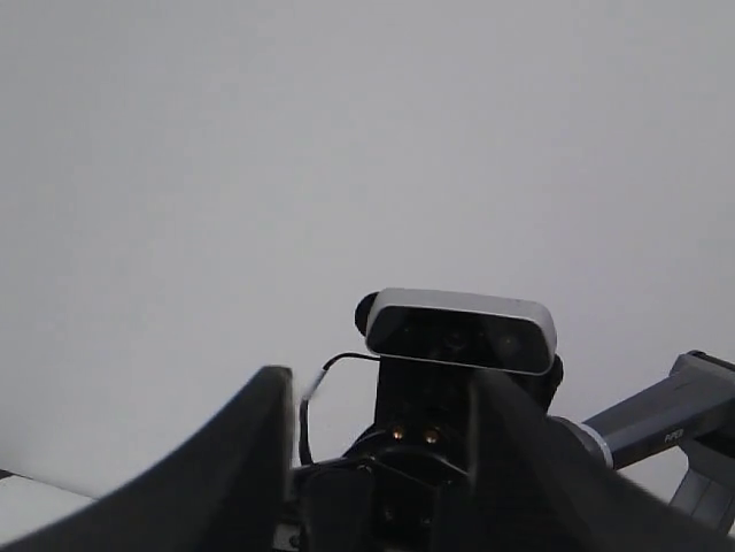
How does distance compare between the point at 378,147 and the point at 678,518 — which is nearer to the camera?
the point at 678,518

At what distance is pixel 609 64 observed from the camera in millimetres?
566

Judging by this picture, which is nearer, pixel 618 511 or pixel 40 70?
pixel 618 511

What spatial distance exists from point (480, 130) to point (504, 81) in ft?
0.17

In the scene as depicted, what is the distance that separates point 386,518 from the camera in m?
0.19

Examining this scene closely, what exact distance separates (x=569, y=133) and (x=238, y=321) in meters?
0.42

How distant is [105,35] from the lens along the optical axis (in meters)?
0.60

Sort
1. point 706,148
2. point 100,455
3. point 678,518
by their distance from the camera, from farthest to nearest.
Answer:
point 100,455 > point 706,148 > point 678,518

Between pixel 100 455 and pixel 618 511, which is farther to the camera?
pixel 100 455

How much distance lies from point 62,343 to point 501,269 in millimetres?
527

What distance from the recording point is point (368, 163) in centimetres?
61.1

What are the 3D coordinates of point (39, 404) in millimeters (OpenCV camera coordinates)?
(-410, 191, 714)

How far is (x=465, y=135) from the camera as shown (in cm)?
59.5

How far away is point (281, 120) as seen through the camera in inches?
23.96

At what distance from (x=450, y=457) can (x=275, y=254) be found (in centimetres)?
47.2

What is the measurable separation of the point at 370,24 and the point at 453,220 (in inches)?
8.63

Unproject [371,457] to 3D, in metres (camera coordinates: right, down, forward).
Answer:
(0.001, 0.071, 0.197)

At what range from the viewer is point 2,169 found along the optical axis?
2.129 feet

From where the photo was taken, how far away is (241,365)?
678mm

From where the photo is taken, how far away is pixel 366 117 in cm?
60.0

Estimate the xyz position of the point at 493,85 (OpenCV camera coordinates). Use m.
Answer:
(0.128, -0.169, 0.581)

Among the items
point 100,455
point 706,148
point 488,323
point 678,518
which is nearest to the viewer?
point 678,518

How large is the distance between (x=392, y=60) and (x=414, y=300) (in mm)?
421
